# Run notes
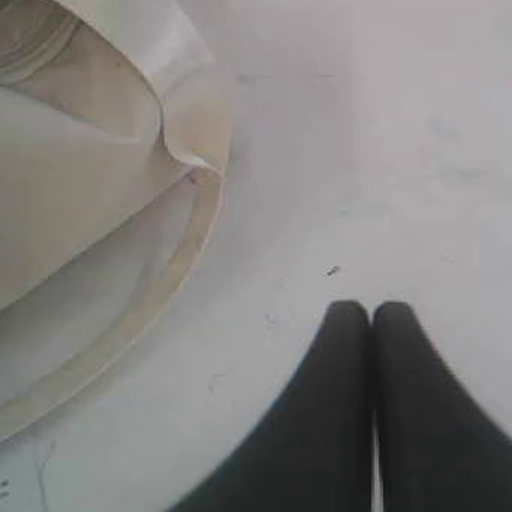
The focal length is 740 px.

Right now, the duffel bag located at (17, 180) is 19.8cm from the gripper tips.
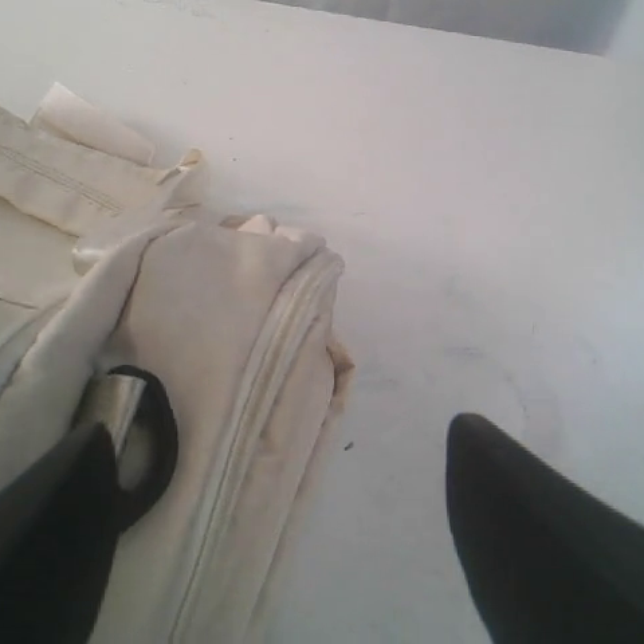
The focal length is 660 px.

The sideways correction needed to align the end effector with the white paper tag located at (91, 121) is 13.0cm left.
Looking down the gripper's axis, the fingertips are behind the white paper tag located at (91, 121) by 40.8cm.
